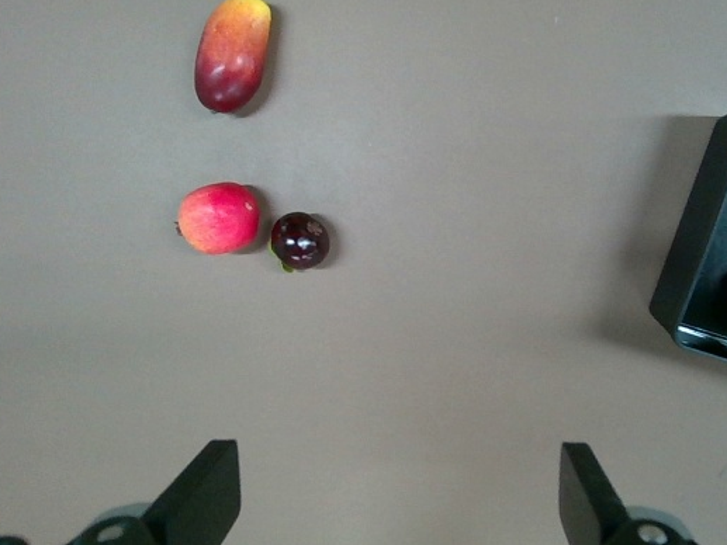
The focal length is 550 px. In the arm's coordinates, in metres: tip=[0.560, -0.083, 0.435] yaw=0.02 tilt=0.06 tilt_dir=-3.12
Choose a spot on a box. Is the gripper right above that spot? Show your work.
Box: at (702, 253)
Spot straight below the gripper: (450, 285)
Offset right in the image ≈ 0.233 m
Offset up in the image ≈ 0.038 m
Image right, in the arm's axes = (cos(yaw), sin(yaw)) = (cos(0.02), sin(0.02)) = (1.000, 0.020)
Image up, in the arm's axes = (-sin(yaw), cos(yaw)) = (-0.020, 1.000)
Move = offset right × image right + offset up × image up = 0.233 × (1.000, 0.020) + 0.038 × (-0.020, 1.000) = (0.232, 0.043) m
Target = tip + move = (0.560, -0.083) + (0.232, 0.043) = (0.792, -0.040) m
Distance to move = √(0.232² + 0.043²) = 0.236 m
Lined up (within 0.02 m)? 0.236 ≥ 0.02, so no
